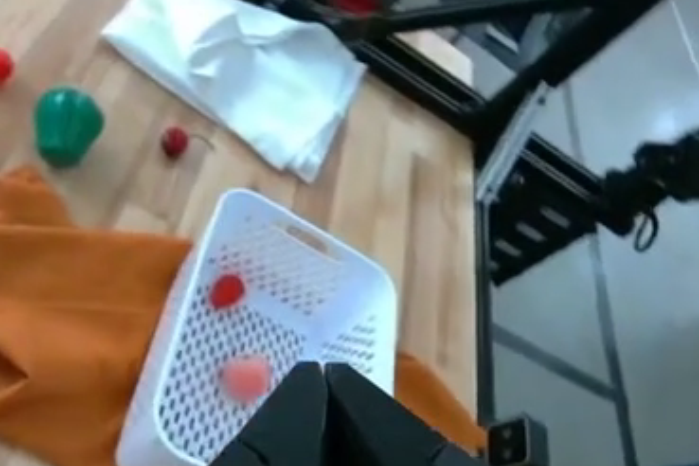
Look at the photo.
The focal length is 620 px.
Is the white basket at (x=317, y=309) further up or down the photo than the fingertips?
Up

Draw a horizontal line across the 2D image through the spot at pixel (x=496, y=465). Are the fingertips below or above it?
Above

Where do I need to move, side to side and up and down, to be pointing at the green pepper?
Left 15.9 cm / up 2.0 cm

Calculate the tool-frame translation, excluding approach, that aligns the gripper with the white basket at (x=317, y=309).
Right 2.1 cm / down 12.9 cm

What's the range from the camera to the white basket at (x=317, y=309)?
49.1 cm

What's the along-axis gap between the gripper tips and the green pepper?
35.3 cm

